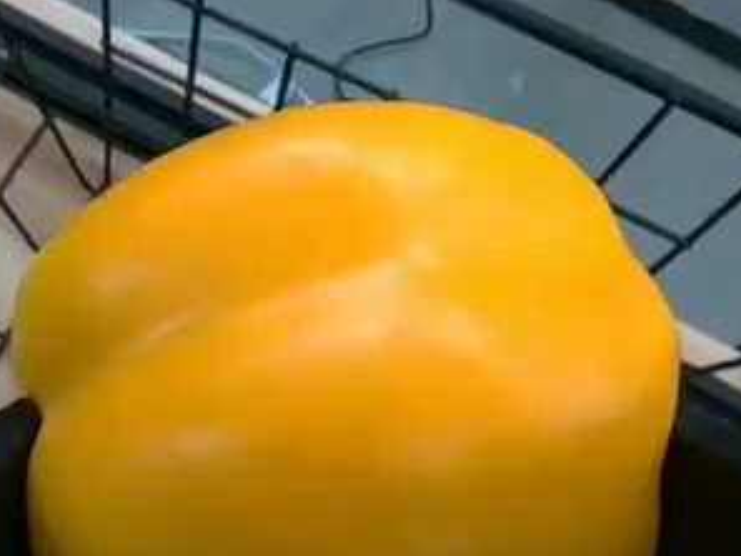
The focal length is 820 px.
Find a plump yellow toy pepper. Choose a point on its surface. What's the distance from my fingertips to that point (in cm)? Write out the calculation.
Where the fingertips would meet: pixel (365, 442), depth ~ 10.9 cm
Plump yellow toy pepper: pixel (346, 334), depth ~ 8.3 cm
Forward = object depth - fingertip depth = 8.3 - 10.9 = -2.6 cm
Right of the fingertips ~ -0.4 cm
Down from the fingertips ~ -1.5 cm
Distance = sqrt(forward**2 + right**2 + down**2) = sqrt((-2.6)**2 + (-0.4)**2 + (-1.5)**2) = 3.0 cm
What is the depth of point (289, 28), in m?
1.301
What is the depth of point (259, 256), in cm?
9.0
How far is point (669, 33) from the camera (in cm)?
146.4
